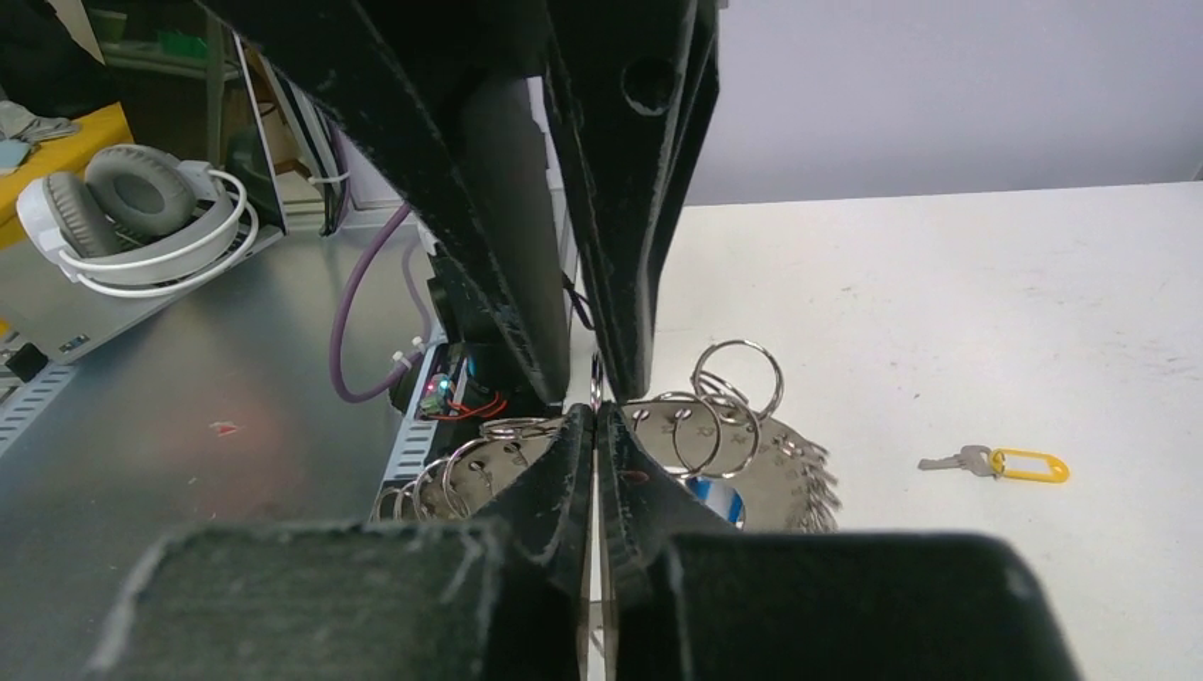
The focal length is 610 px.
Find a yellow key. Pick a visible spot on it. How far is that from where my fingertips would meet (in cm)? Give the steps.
Where the fingertips would meet: pixel (597, 419), depth ≈ 14.9 cm
Yellow key: pixel (1059, 471), depth ≈ 40.5 cm
Ahead = object depth - fingertip depth = 40.5 - 14.9 = 25.6 cm
Right of the fingertips ≈ 30.6 cm
Down from the fingertips ≈ 6.6 cm
Straight-line distance = √(ahead² + right² + down²) = √(25.6² + 30.6² + 6.6²) = 40.4 cm
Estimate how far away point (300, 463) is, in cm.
46.5
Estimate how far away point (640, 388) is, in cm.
13.9
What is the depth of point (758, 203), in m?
0.679
